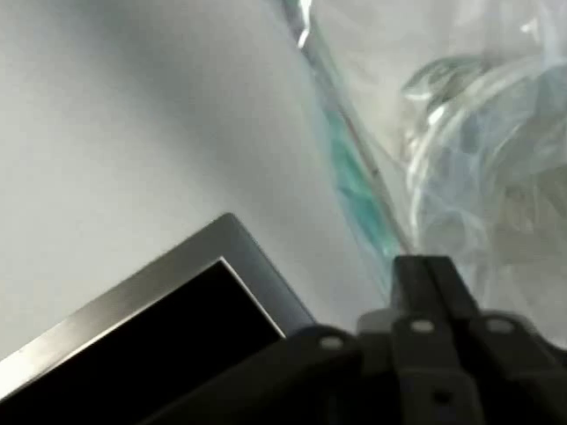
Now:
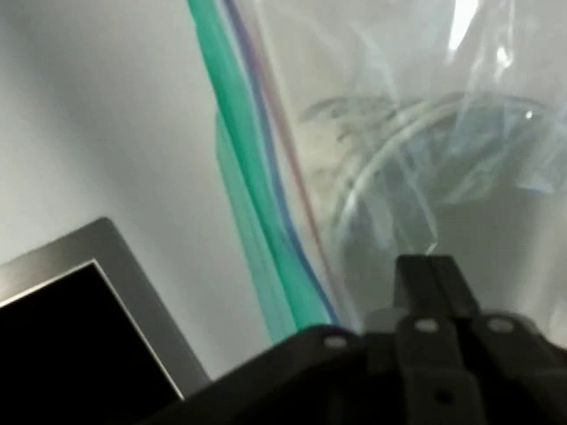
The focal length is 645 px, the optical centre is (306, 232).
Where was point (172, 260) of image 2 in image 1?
[296, 246]
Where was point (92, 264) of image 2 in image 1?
[219, 261]
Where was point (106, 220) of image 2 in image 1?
[229, 215]
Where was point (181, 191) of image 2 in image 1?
[300, 176]
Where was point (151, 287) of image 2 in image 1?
[279, 276]
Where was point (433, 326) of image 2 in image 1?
on the gripper
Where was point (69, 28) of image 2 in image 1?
[175, 28]
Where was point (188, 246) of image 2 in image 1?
[312, 231]
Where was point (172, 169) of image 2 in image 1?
[289, 155]
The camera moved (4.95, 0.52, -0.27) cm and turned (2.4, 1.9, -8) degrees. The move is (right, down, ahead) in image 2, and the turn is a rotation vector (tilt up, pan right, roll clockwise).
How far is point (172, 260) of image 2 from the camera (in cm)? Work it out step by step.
In image 1: (296, 246)
Lens distortion: small
Without the rotation = (296, 246) rotated by (-2.4, -1.9, 8) degrees = (271, 270)
Parallax in x = 271 - 172 = 99 px
Pixels from centre = 271 - 306 = -35 px
Depth = (focal length * move right - pixels from centre * move ahead) / parallax = (645 * 4.95 - (-35) * (-0.27)) / 99 = (3192.75 - 9.45) / 99 = 3183.3 / 99 = 32.2 cm
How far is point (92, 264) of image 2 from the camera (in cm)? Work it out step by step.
In image 1: (219, 261)
Lens distortion: small
Without the rotation = (219, 261) rotated by (-2.4, -1.9, 8) degrees = (192, 274)
Parallax in x = 192 - 92 = 100 px
Pixels from centre = 192 - 306 = -114 px
Depth = (focal length * move right - pixels from centre * move ahead) / parallax = (645 * 4.95 - (-114) * (-0.27)) / 100 = (3192.75 - 30.78) / 100 = 3161.97 / 100 = 31.6 cm
